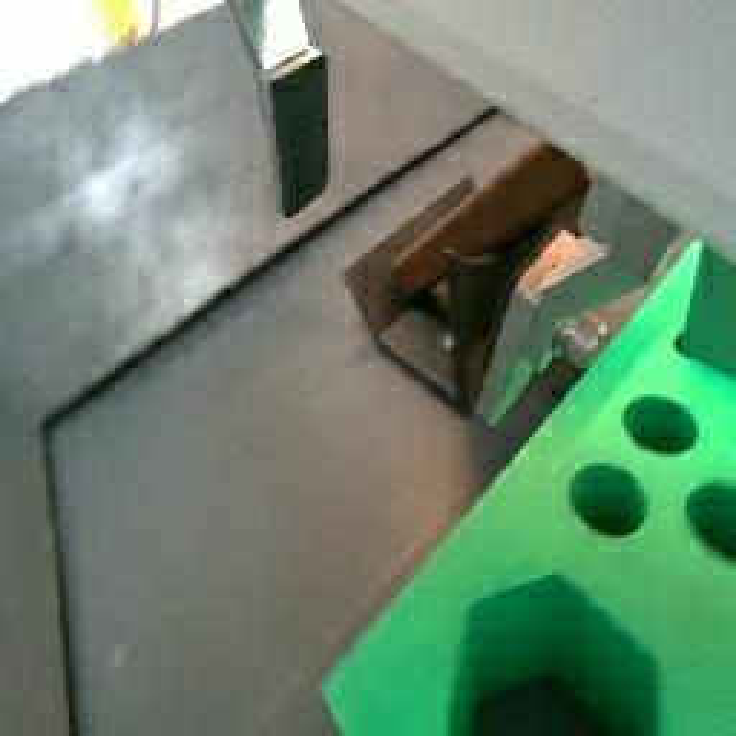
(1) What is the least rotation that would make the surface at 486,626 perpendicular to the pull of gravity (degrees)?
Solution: 88
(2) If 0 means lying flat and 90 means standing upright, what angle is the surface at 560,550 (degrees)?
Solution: 0
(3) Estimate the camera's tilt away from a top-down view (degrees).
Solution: 53
